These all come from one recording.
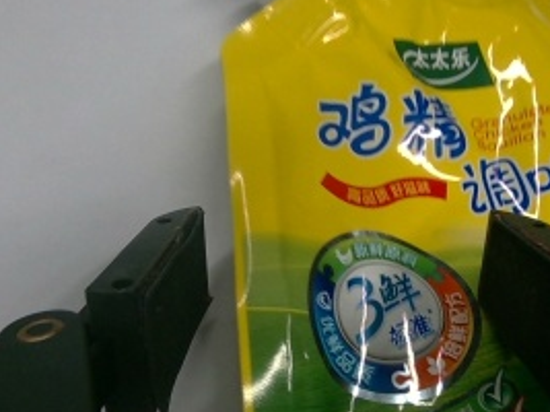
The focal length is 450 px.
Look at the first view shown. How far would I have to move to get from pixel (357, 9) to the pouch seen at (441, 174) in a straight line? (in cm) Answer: 5.9cm.
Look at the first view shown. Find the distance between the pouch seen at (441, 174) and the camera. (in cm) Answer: 12.7cm.
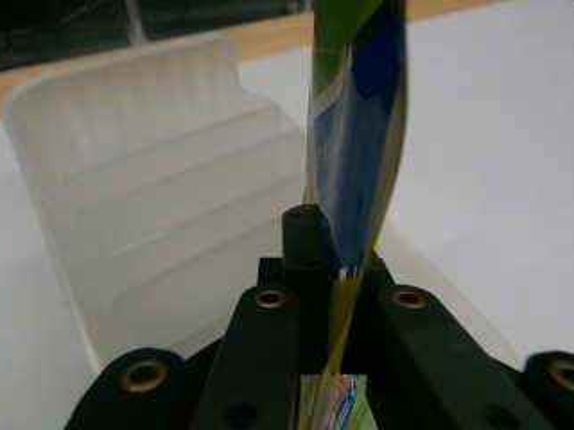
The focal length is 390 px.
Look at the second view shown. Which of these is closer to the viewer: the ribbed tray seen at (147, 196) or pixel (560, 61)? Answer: The ribbed tray seen at (147, 196).
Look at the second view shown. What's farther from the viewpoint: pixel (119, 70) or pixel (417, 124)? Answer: Pixel (417, 124).
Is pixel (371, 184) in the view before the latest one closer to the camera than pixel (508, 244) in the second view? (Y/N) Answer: Y.
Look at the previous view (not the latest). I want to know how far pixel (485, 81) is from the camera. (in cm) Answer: 14.4cm.
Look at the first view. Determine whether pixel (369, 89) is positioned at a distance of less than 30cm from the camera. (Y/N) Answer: Y.
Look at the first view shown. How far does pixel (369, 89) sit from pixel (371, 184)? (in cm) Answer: 3.0cm.
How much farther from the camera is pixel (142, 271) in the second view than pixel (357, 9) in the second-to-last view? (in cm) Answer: 7.5cm.
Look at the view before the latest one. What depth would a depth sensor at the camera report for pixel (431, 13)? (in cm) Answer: 15.3cm.
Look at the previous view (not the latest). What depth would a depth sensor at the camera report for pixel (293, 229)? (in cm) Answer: 10.6cm.
